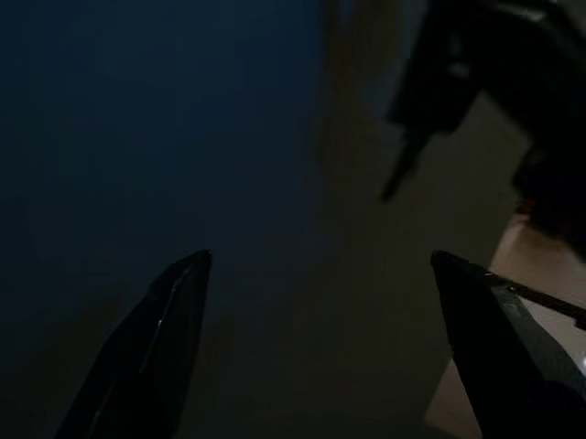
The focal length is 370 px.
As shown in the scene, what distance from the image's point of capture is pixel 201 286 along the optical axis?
4.07 inches

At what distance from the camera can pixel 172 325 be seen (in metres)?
0.08

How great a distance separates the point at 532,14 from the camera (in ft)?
0.45

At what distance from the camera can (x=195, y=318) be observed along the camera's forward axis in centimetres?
9.6

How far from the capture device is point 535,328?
0.07 meters

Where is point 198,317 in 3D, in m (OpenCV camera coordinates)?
(-0.027, 0.027, 0.100)

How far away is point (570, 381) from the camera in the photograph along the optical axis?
61 millimetres

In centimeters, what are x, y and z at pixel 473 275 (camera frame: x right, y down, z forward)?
(4.3, 1.4, 8.7)

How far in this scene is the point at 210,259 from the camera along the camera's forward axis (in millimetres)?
113

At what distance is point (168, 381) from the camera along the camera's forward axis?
0.07m

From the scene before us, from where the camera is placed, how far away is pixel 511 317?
72 millimetres
